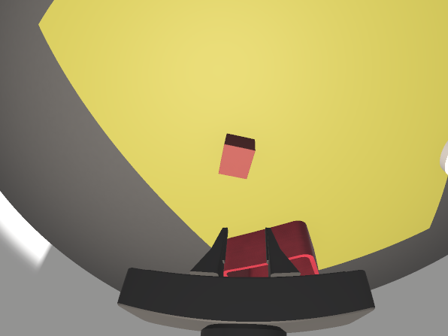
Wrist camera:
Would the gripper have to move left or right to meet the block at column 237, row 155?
left
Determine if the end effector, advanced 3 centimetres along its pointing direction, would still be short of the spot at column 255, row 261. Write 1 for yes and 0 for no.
1
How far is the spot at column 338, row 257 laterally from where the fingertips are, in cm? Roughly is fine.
22 centimetres to the right
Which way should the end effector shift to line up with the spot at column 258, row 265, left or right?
right
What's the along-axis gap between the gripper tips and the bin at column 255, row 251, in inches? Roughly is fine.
approx. 4 inches
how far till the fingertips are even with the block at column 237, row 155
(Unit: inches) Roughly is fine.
approx. 4 inches
